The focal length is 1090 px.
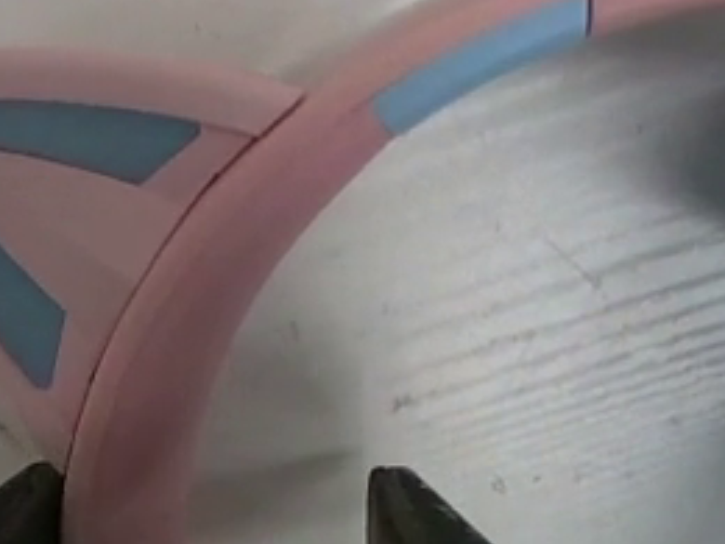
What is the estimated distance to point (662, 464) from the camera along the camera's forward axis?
6.71 inches

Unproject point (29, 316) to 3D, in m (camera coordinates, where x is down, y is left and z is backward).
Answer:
(0.005, 0.040, -0.130)

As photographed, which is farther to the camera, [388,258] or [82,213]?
[388,258]

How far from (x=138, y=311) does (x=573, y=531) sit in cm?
8.3

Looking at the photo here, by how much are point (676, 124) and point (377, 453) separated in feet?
0.207

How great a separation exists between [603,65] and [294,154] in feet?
0.162

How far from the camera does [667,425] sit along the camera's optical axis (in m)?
0.169

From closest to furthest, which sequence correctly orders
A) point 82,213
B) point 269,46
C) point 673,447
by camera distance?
point 82,213 → point 269,46 → point 673,447

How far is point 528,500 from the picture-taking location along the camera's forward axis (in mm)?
170

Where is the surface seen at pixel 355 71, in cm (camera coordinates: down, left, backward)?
(-2.3, 0.1, -12.7)

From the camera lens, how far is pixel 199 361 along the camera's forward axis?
14.0cm

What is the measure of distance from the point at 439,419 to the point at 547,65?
0.174ft

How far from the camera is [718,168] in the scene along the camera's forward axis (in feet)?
0.516

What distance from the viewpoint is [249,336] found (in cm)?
15.7

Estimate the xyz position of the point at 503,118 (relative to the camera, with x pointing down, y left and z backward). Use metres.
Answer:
(-0.020, -0.019, -0.152)

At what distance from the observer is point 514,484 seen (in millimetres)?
169

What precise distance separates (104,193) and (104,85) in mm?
12

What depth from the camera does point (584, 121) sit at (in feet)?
0.503

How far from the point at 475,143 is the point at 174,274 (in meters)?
0.048

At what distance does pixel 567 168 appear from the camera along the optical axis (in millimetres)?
155

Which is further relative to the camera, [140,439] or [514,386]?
[514,386]

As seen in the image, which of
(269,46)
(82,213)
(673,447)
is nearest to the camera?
(82,213)
